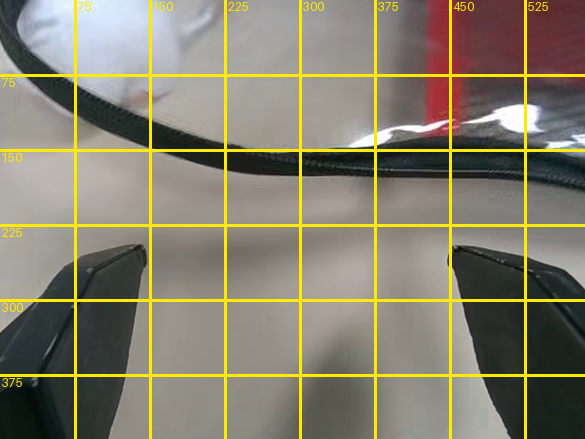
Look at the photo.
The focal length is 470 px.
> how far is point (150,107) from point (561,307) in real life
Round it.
Roughly 16 centimetres in a straight line.
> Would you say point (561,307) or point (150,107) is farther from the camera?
Point (150,107) sits farther back.
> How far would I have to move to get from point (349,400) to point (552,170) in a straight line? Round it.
~8 centimetres
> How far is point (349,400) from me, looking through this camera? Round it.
I'd say 12 centimetres.
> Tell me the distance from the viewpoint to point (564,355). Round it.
I'd say 7 centimetres.
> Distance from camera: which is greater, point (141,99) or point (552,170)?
Point (141,99) is the more distant one.
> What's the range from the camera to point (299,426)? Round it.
Roughly 11 centimetres.
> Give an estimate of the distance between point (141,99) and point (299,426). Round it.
I get 13 centimetres.
